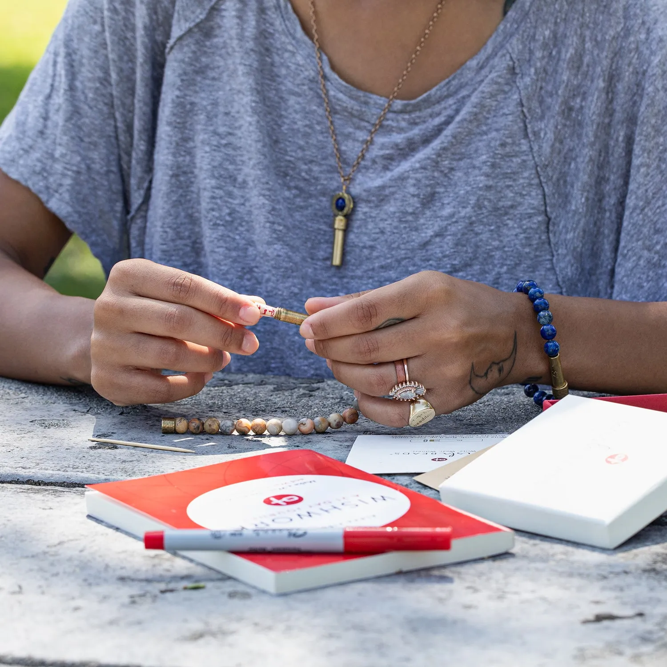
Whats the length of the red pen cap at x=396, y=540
43 mm
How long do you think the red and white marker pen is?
121 mm
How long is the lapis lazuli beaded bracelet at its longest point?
71 mm
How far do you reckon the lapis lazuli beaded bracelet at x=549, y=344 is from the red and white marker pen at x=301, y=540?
278 mm
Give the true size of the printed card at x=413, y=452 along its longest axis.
84 mm
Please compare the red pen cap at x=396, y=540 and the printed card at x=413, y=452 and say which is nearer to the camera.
the red pen cap
